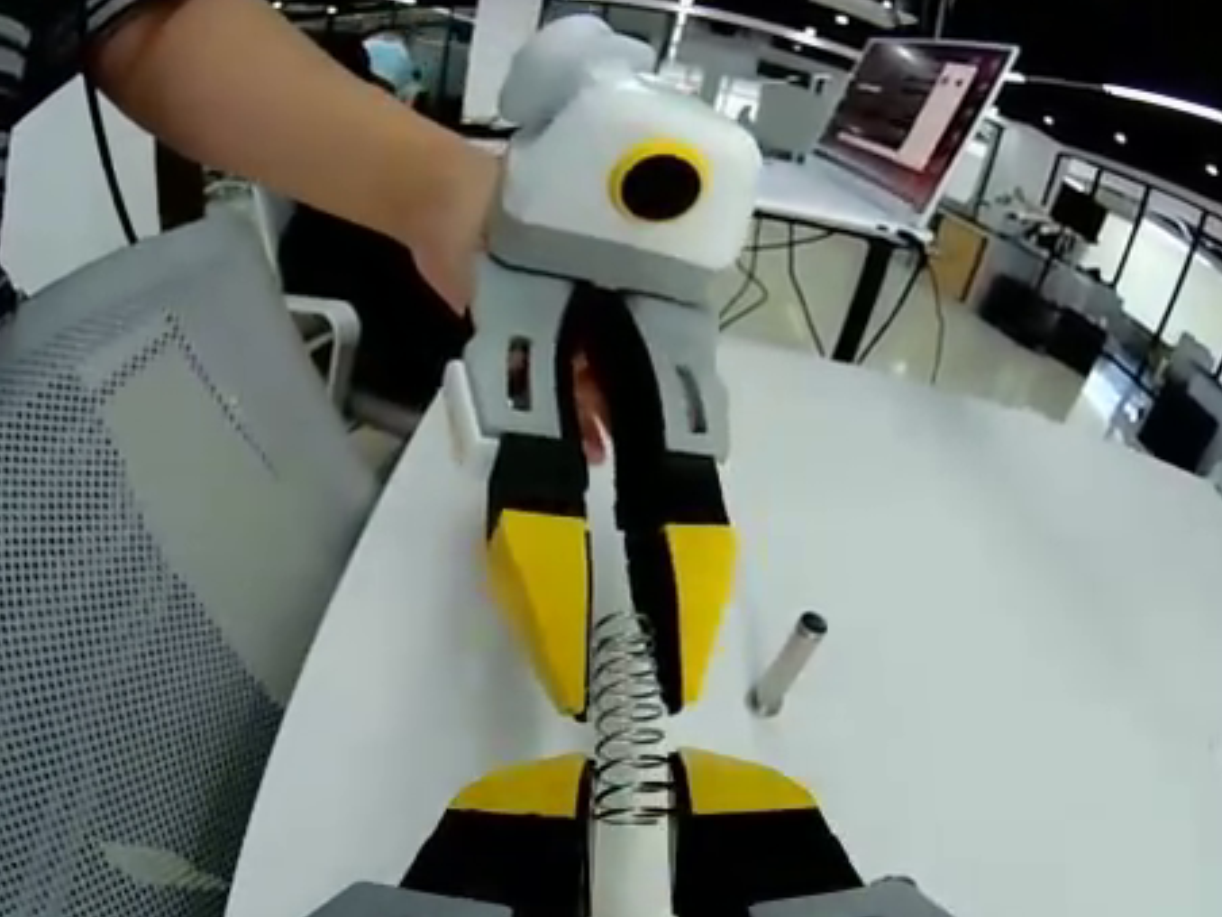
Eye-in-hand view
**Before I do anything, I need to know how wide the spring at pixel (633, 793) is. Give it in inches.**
0.6 in.

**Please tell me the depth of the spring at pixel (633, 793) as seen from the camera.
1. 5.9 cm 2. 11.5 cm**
2

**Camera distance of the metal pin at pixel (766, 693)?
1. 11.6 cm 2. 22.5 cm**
2

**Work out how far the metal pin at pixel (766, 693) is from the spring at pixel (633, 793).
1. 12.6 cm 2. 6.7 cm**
1

